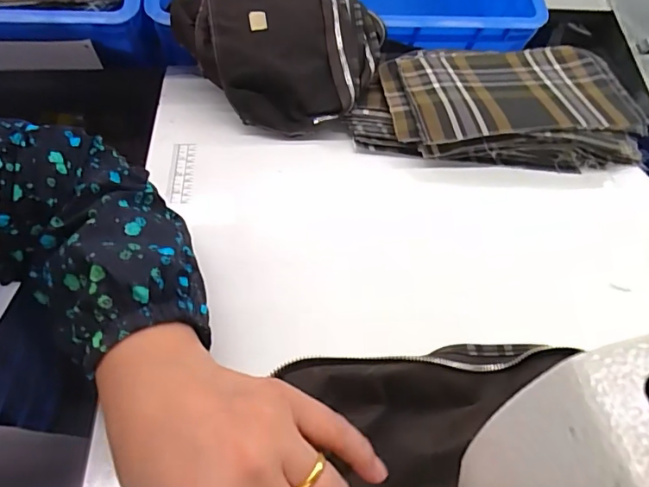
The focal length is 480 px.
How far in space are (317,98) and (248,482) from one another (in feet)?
1.328

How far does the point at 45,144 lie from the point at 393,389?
0.285m

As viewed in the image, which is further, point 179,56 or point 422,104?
point 179,56

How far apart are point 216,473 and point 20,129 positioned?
0.860 ft

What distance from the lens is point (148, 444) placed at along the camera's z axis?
233mm

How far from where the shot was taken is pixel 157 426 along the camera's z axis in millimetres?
235

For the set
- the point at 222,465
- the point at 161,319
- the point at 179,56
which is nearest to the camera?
the point at 222,465

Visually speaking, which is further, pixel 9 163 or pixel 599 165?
pixel 599 165

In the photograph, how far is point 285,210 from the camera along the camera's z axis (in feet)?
1.778

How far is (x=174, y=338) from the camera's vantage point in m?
0.267

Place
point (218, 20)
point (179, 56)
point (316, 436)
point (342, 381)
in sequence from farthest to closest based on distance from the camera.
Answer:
1. point (179, 56)
2. point (218, 20)
3. point (342, 381)
4. point (316, 436)

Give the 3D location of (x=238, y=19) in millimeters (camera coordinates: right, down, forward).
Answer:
(-95, -248, 502)

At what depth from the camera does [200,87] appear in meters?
0.563

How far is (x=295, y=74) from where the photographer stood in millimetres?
512

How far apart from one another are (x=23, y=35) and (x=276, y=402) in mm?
523

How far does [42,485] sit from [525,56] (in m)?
0.655

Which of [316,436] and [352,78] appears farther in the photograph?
[352,78]

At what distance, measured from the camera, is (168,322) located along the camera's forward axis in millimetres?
272

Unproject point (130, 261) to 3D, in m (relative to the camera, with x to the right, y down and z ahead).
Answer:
(-0.112, 0.009, 0.278)

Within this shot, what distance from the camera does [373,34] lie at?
0.541 m

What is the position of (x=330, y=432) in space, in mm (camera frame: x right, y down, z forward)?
(3, 90, 244)

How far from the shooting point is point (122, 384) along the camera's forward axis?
0.251 m

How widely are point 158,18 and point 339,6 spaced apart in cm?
21.0
